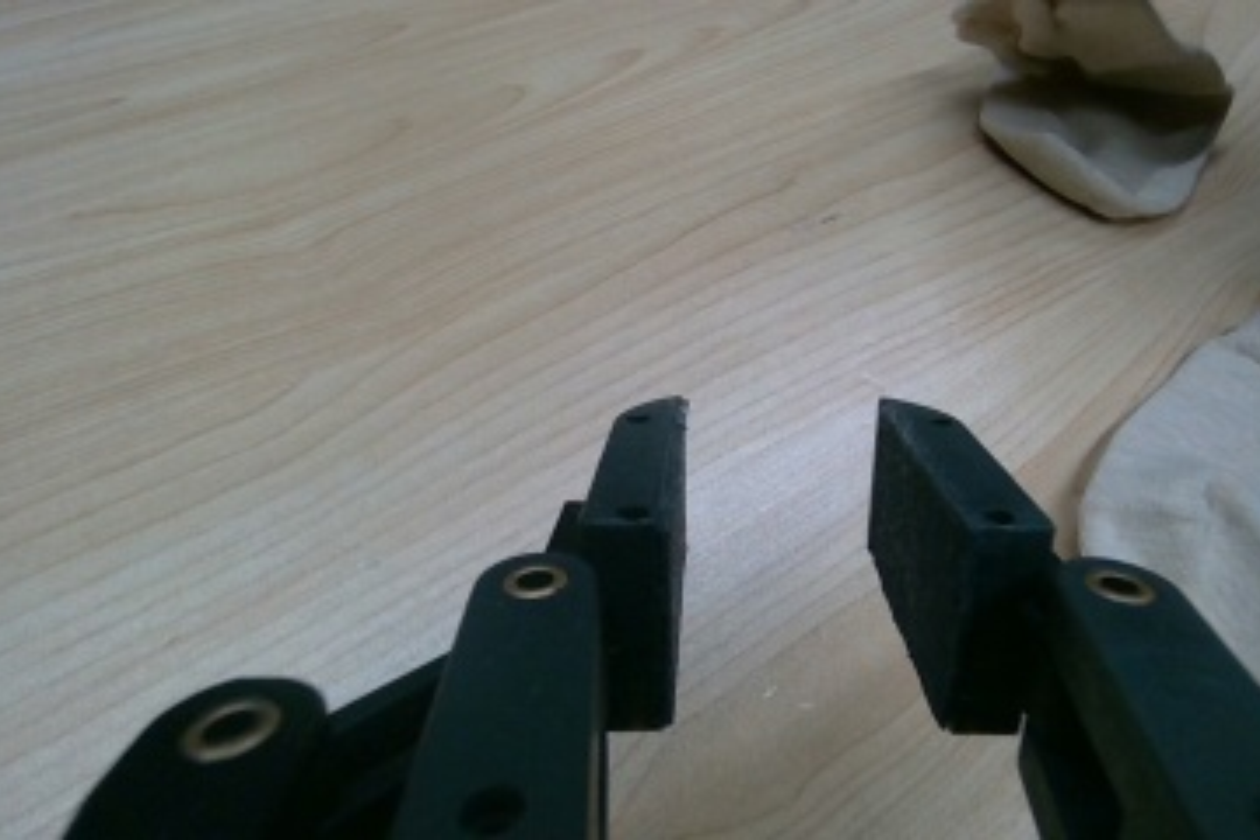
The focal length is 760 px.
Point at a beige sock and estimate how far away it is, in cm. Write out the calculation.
Location: (1107, 99)
Edge pixels: (981, 108), (1226, 108)
Apparent span = 1226 − 981 = 245 px
Actual span ≈ 8.4 cm
Depth = focal length × actual span ÷ apparent span = 760 × 8.4 ÷ 245 = 26.1 cm
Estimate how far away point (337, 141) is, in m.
0.25
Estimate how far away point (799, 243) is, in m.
0.23
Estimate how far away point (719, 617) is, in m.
0.16
